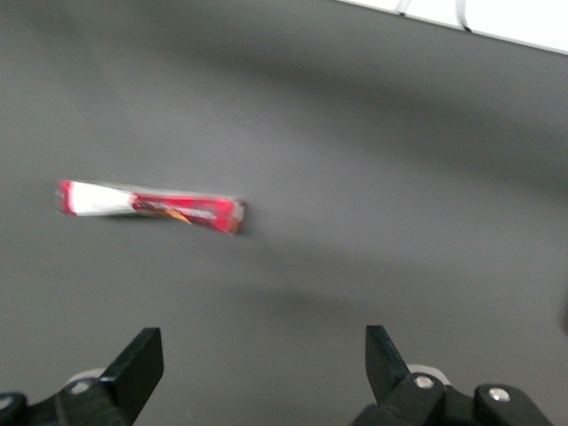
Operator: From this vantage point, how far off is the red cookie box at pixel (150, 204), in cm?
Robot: roughly 42.4 centimeters
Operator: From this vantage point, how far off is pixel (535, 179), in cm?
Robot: roughly 52.8 centimeters
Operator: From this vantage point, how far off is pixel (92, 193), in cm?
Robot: roughly 41.8 centimeters
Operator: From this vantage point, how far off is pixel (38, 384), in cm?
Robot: roughly 55.4 centimeters
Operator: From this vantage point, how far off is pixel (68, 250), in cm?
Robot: roughly 53.3 centimeters
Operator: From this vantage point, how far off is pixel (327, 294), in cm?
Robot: roughly 54.3 centimeters
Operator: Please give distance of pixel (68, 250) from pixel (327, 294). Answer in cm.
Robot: roughly 40.4 centimeters
